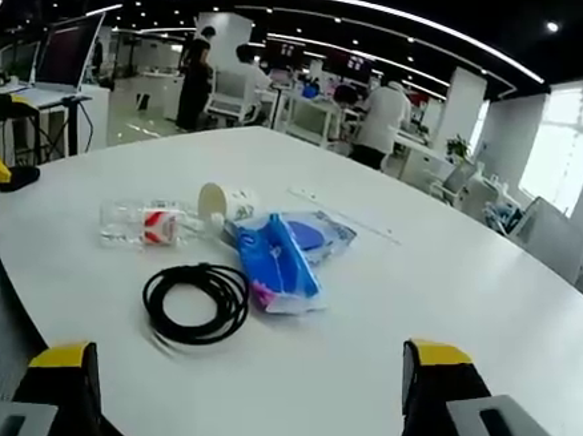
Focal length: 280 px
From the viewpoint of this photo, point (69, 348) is 2.8 in away.
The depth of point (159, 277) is 12.0 in.
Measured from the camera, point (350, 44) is 208.4 in away.
